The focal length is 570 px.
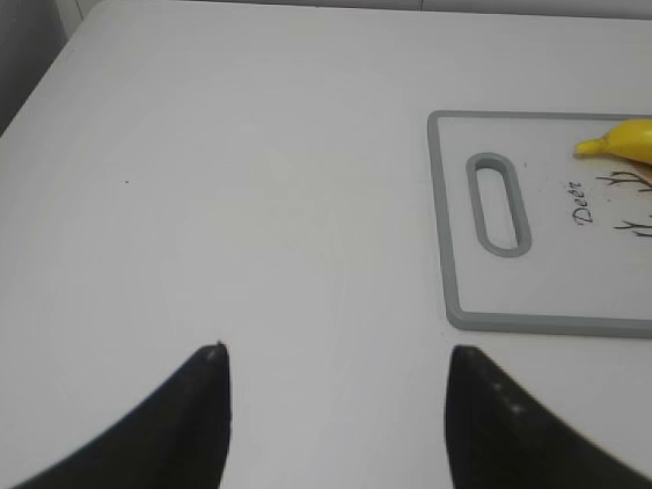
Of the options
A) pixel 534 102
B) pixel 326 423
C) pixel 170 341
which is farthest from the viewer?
pixel 534 102

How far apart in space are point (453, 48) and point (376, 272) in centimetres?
31.3

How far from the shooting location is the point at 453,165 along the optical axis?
1.580 feet

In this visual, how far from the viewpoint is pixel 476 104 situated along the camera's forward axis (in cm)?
53.9

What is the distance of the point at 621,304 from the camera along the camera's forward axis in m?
0.39

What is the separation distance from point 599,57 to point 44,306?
0.56 m

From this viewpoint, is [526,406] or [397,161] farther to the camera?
[397,161]

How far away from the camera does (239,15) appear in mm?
652

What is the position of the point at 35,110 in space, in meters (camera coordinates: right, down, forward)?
(-0.275, -0.127, 0.542)

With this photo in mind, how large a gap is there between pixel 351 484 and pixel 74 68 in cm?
49.4

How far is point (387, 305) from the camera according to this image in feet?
1.30

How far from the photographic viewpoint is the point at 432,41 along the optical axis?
61.2 centimetres

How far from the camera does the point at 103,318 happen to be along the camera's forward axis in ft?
1.28

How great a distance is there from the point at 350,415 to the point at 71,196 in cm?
29.1

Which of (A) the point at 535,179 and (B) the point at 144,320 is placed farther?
(A) the point at 535,179

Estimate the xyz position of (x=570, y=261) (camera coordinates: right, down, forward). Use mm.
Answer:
(177, 12, 414)

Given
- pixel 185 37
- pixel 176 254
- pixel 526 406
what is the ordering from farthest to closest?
pixel 185 37 > pixel 176 254 > pixel 526 406

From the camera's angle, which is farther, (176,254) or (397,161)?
(397,161)

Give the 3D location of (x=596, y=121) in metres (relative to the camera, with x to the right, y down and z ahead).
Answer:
(0.245, -0.111, 0.515)

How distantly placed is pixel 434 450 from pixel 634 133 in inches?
12.20

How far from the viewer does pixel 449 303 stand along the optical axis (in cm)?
39.0

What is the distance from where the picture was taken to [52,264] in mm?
421

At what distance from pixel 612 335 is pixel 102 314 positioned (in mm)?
343
